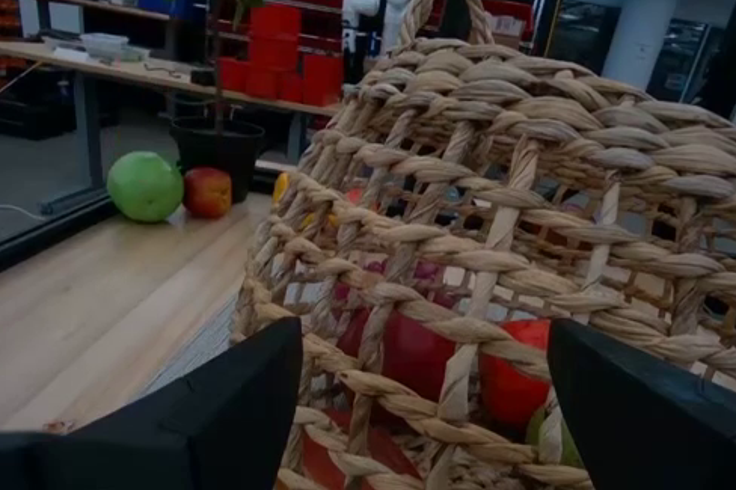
- how far should the hand go to the side and up or down to be in front of the basket at x=481, y=134
[A] right: 0.02 meters and down: 0.04 meters
[B] right: 0.02 meters and up: 0.04 meters
- B
- How does the arm need to move the fingertips, in the gripper frame, to reach the red tomato at x=515, y=392?
[A] left: 0.05 meters, up: 0.09 meters and forward: 0.11 meters
[B] right: 0.05 meters, up: 0.09 meters and forward: 0.11 meters
[C] left: 0.05 meters, down: 0.09 meters and forward: 0.11 meters
[D] right: 0.05 meters, down: 0.09 meters and forward: 0.11 meters
- D
- the depth at the basket at x=481, y=134?
[A] 0.15 meters
[B] 0.25 meters
[C] 0.10 meters
- A
